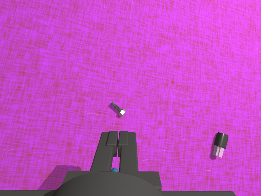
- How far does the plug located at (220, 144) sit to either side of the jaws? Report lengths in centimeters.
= right by 14.9
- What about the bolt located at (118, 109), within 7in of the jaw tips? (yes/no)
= yes
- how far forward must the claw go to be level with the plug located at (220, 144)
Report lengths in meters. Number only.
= 0.079
